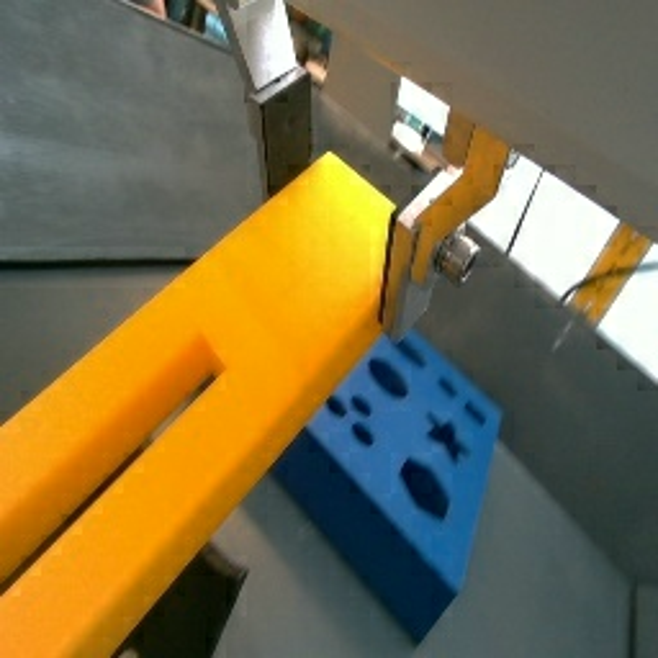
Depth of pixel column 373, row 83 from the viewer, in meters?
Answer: Around 1.763 m.
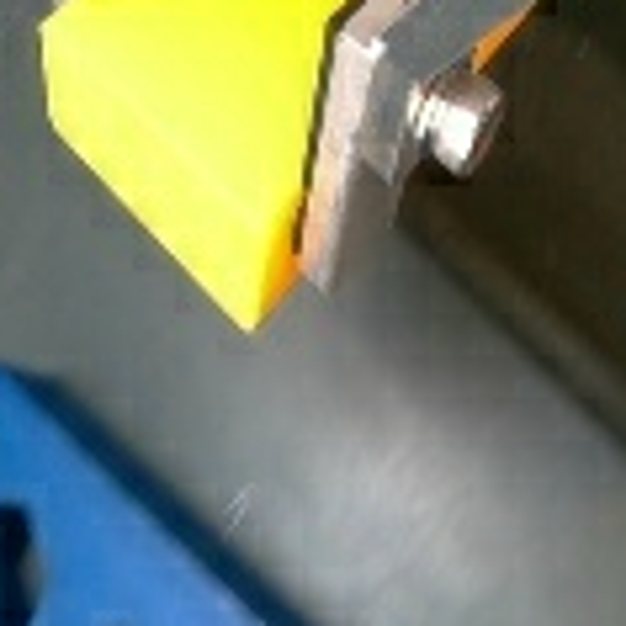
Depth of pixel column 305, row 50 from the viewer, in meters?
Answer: Around 0.152 m.
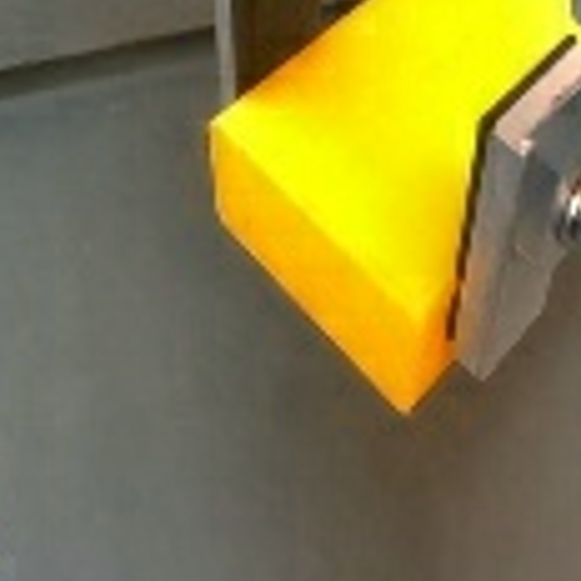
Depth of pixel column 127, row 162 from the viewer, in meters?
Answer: Around 0.247 m.
